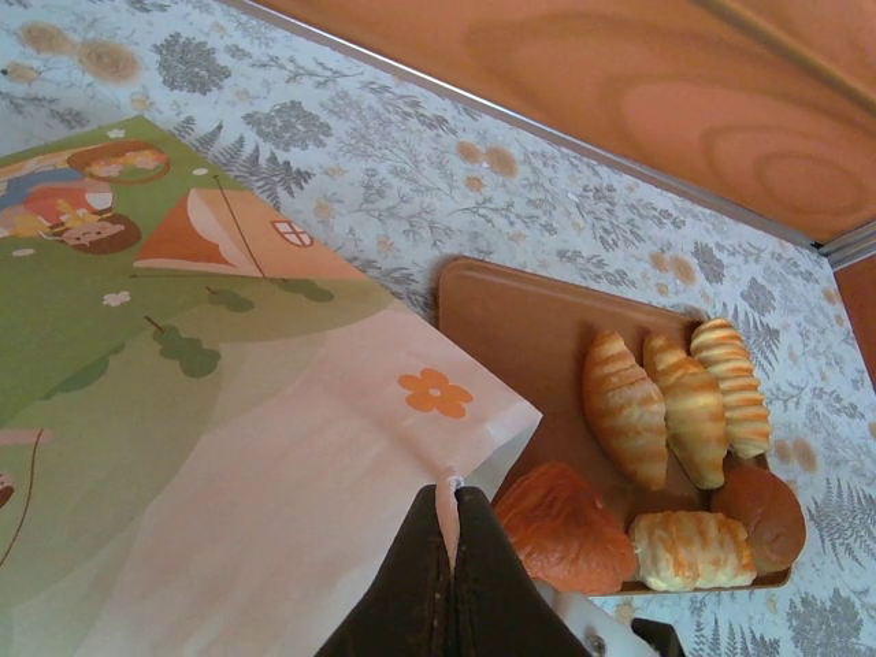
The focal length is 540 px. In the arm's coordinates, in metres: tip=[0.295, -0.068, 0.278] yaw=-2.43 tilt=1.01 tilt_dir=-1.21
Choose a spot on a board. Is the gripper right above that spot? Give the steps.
Board: at (520, 323)
Where the gripper would land: (309, 547)
Gap right in the image ≈ 0.215 m
Gap up in the image ≈ 0.205 m
Image right, in the arm's axes = (cos(yaw), sin(yaw)) = (cos(-2.43), sin(-2.43)) = (-0.757, -0.653)
Image up, in the arm's axes = (-sin(yaw), cos(yaw)) = (0.653, -0.757)
Move = gap right · image right + gap up · image up = 0.215 · (-0.757, -0.653) + 0.205 · (0.653, -0.757) = (-0.029, -0.296) m
Goal = tip + move = (0.295, -0.068) + (-0.029, -0.296) = (0.266, -0.364) m
Distance to move = √((-0.029)² + (-0.296)²) = 0.297 m
Lined up (within 0.02 m)? 0.297 ≥ 0.02, so no
